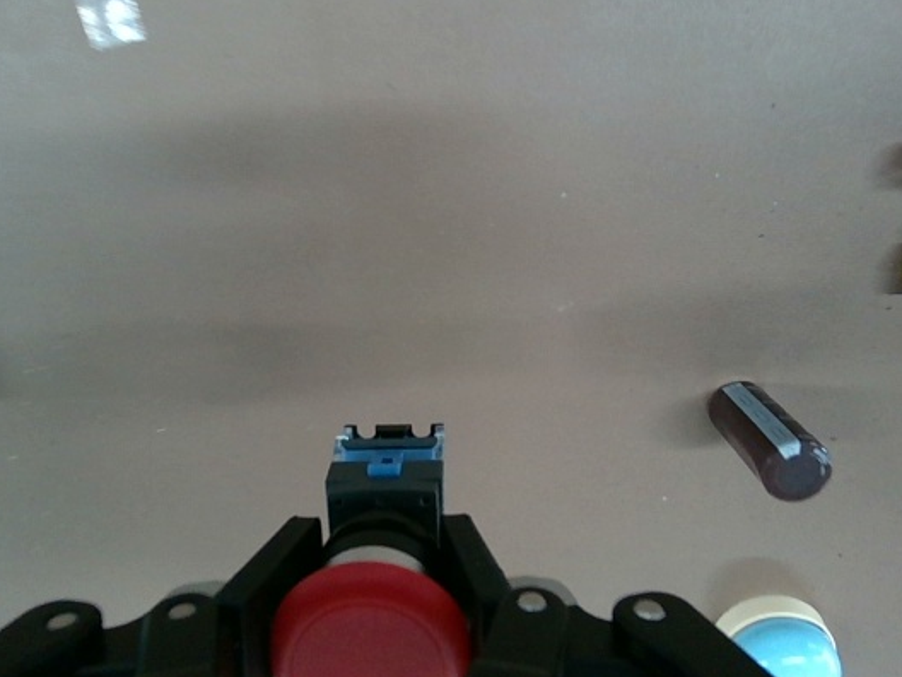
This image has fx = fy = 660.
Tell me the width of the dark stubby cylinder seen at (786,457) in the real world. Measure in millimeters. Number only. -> 27
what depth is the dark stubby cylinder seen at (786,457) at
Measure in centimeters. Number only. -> 27
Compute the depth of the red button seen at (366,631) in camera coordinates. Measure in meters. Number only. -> 0.12
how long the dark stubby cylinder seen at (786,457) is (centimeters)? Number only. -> 6
